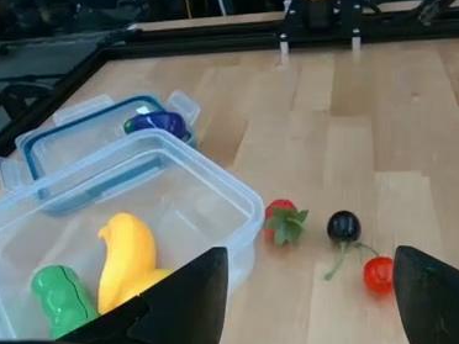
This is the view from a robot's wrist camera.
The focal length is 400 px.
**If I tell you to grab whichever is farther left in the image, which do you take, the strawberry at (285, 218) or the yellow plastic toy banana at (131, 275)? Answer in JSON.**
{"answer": "the yellow plastic toy banana"}

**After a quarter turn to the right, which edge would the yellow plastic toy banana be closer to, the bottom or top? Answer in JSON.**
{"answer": "top"}

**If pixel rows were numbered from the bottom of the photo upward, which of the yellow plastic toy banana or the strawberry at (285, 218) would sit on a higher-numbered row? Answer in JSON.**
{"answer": "the strawberry"}

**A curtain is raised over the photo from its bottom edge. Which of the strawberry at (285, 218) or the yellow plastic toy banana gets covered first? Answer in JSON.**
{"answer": "the yellow plastic toy banana"}

